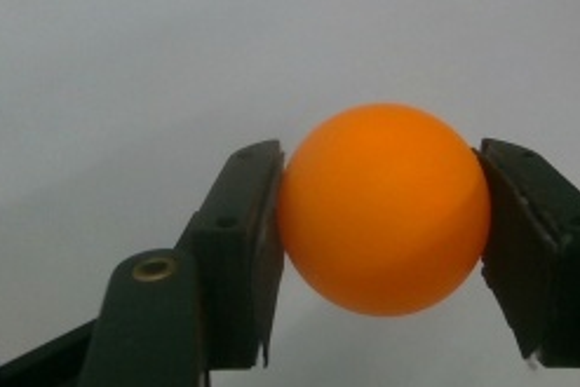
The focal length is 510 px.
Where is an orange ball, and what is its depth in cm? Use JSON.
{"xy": [383, 198], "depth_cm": 7.0}
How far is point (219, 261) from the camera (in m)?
0.07
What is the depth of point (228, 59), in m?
0.23
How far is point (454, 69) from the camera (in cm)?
25.9
